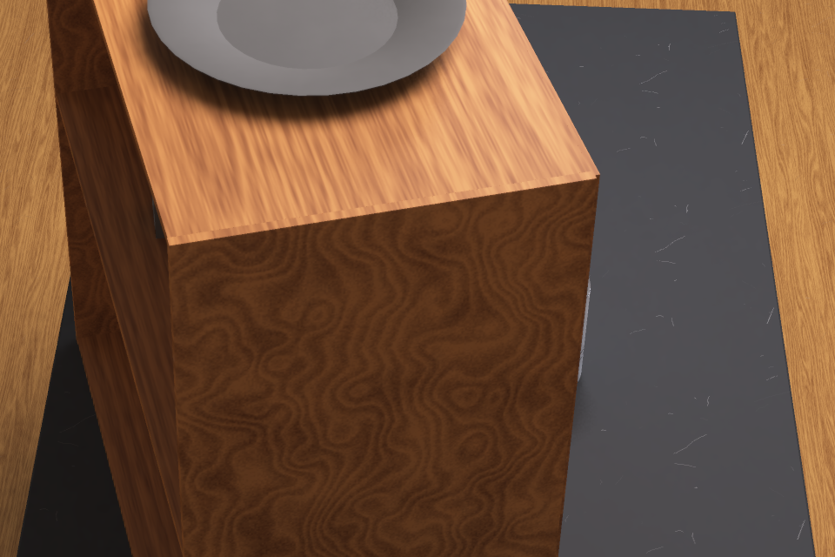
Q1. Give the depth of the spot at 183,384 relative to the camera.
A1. around 1.42 m

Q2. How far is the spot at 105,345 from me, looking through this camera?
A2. around 2.07 m

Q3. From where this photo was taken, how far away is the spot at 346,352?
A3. around 1.44 m

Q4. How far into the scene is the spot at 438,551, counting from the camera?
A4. around 1.59 m

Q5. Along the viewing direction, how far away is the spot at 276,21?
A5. around 1.51 m

